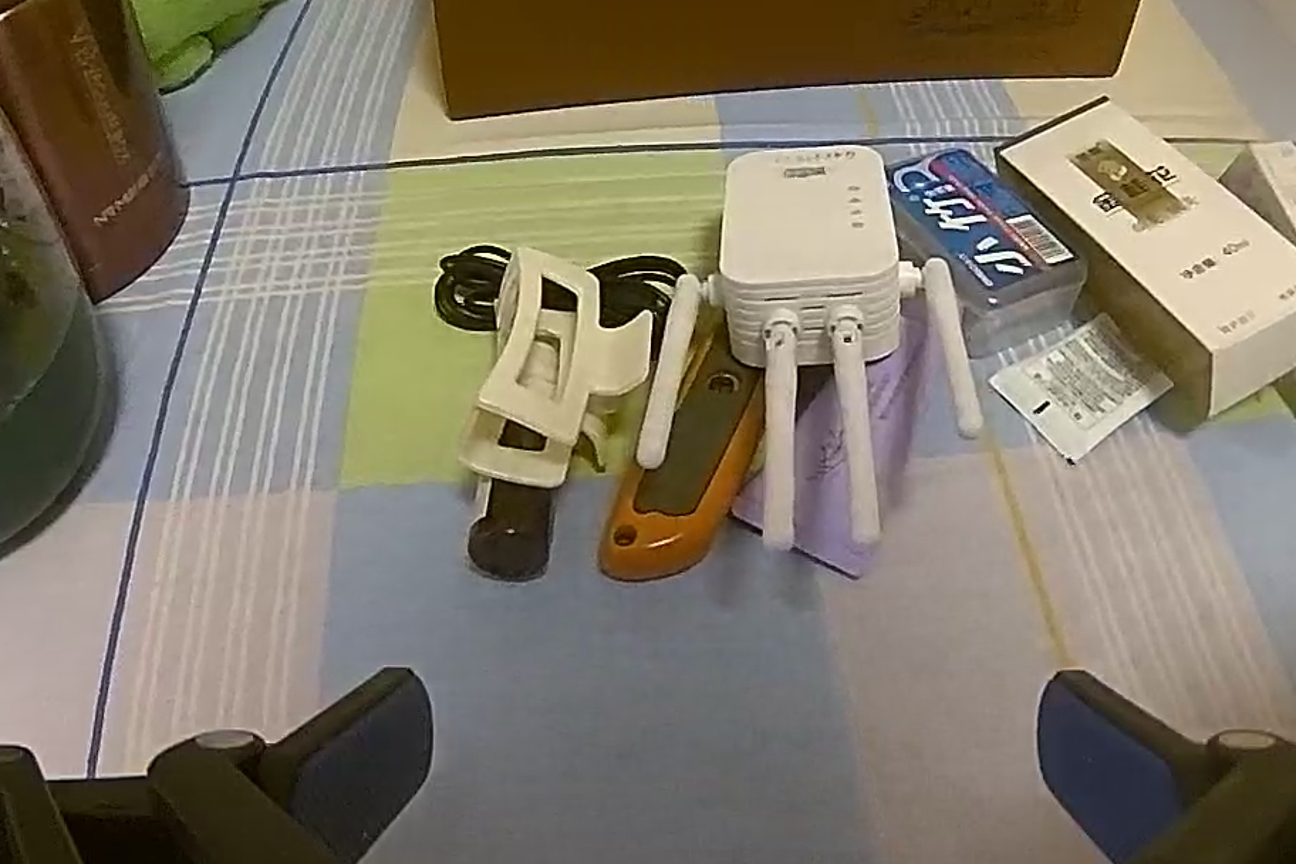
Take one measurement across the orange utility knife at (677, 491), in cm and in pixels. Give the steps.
Real size ≈ 7.7 cm
Opposite edges: (632, 580), (743, 363)
Apparent size = √((743 − 632)² + (580 − 363)²) = 244 px
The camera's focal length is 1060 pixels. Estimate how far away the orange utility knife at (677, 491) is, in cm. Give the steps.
Distance = focal length × real size / apparent size = 1060 × 7.7 / 244 = 33.5 cm
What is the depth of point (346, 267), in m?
0.393
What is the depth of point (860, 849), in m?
0.265
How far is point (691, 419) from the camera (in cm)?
32.3
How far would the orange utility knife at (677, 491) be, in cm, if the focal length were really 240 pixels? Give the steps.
Distance = focal length × real size / apparent size = 240 × 7.7 / 244 = 7.6 cm
